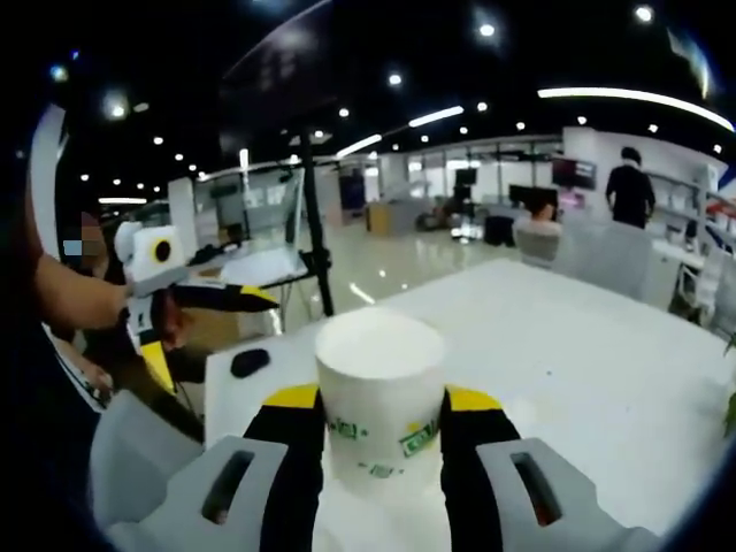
the white table located at (575, 368) distance from viewpoint: 35.5 cm
the white paper cup located at (380, 391) distance from viewpoint: 7.4 cm
the tripod pole located at (316, 242) distance from viewpoint: 72.3 cm
pixel (177, 323) distance from viewpoint: 21.5 cm
pixel (338, 178) distance from viewpoint: 556.4 cm
pixel (265, 288) distance from viewpoint: 54.8 cm
pixel (211, 435) z-depth: 27.7 cm
distant one of pixel (458, 107), pixel (574, 381): Pixel (458, 107)
